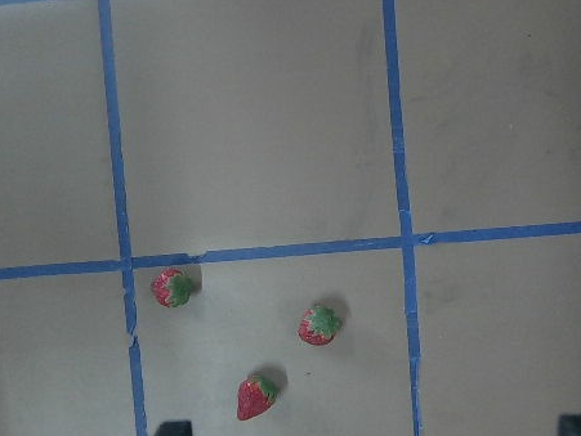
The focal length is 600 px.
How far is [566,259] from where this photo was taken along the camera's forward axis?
49.5cm

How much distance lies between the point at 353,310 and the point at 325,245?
6.2cm

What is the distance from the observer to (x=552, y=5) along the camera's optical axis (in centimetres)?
48.6

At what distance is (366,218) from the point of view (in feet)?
1.673

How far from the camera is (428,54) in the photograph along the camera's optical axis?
0.498 meters

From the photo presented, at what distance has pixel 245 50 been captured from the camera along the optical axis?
51.2 cm

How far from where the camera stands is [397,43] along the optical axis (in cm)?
50.0

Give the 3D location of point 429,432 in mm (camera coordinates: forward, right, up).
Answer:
(513, 121, -187)

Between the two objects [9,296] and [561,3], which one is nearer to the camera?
[561,3]

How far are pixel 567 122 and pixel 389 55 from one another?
0.525 ft

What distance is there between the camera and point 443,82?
1.634 ft

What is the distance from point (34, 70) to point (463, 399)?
1.537 feet

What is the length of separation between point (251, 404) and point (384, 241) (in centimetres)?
17.6

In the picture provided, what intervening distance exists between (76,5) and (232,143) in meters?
0.179

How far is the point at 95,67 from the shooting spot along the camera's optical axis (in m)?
0.525

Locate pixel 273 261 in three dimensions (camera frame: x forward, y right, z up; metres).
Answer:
(0.519, -0.014, -0.038)

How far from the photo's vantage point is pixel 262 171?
51.6 cm

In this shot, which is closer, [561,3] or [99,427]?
[561,3]

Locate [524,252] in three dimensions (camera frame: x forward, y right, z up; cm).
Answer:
(49.8, 20.0, -3.0)

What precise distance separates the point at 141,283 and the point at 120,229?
0.050m

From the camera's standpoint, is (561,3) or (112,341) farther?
(112,341)
